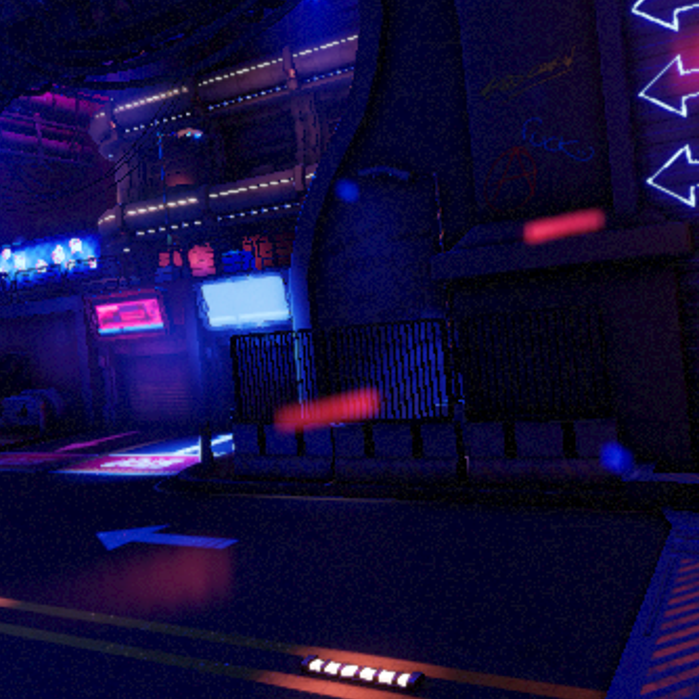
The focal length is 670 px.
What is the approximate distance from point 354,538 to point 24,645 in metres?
4.00

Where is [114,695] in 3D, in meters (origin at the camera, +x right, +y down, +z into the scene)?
(-2.02, 3.07, 6.68)

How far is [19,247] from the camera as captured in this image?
162 feet

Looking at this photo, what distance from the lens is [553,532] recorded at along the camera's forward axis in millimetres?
8929

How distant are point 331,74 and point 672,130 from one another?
18165 mm

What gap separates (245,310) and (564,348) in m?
12.4

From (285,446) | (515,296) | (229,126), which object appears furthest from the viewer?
(229,126)

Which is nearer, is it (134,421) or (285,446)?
(285,446)

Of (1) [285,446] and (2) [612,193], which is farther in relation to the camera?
(1) [285,446]

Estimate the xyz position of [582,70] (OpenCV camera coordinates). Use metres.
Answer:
(4.00, -4.80, 10.68)

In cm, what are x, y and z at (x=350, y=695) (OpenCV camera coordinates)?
(7, 290, 594)

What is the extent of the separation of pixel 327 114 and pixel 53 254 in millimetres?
27695

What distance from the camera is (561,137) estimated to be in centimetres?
1100

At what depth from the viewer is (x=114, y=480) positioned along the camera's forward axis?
54.2 ft

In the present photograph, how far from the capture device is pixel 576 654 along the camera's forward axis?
19.4 ft

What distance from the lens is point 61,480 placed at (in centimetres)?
1732

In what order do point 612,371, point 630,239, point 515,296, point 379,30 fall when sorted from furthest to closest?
point 379,30, point 515,296, point 612,371, point 630,239

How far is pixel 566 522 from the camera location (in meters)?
9.26

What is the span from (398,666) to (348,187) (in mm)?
12904

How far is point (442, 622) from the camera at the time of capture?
6942 millimetres

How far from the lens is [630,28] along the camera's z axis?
1012cm

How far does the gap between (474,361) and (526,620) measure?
584 centimetres

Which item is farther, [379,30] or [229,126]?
[229,126]
